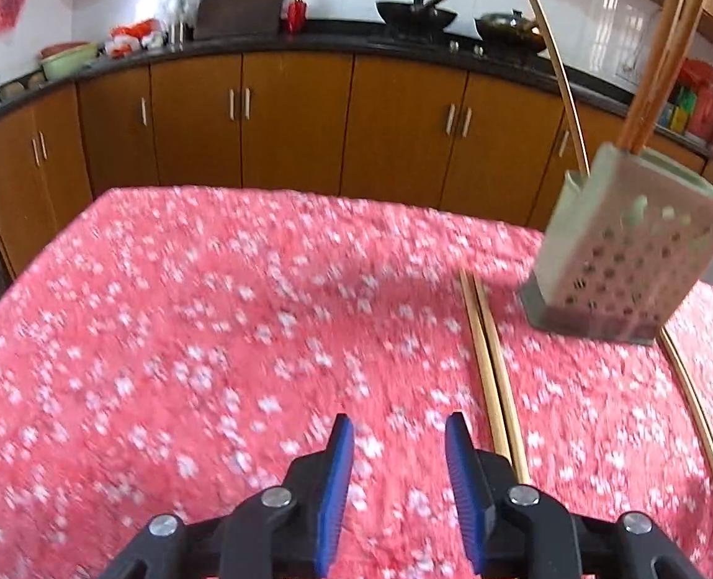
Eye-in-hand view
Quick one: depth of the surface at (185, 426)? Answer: approx. 0.177 meters
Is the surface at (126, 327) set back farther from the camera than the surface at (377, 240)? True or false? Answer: false
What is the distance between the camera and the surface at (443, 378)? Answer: approx. 0.216 meters
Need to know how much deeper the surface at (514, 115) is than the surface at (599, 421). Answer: approx. 0.989 meters
